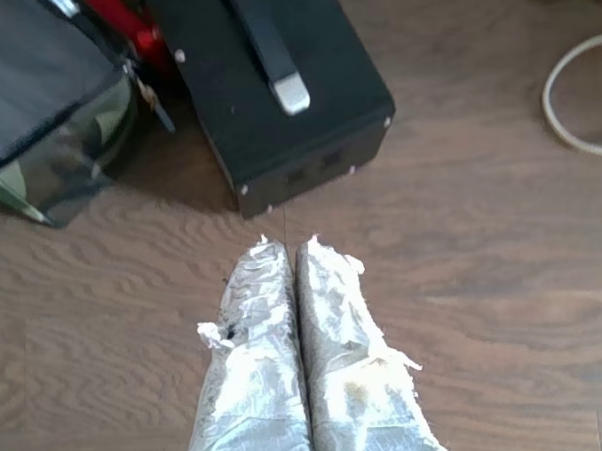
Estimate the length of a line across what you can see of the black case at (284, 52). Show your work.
True size ≈ 16.3 cm
Opposite edges: (191, 96), (349, 22)
Size in the image = √((349 − 191)² + (96 − 22)²) = 174 px
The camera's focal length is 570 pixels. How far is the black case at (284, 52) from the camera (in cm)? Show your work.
Distance = focal length × true size ÷ size in the image = 570 × 16.3 ÷ 174 = 53.4 cm
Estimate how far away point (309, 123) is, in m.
0.521
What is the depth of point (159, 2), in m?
0.549
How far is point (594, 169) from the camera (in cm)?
63.6
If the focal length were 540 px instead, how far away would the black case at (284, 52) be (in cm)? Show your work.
Distance = focal length × true size ÷ size in the image = 540 × 16.3 ÷ 174 = 50.6 cm
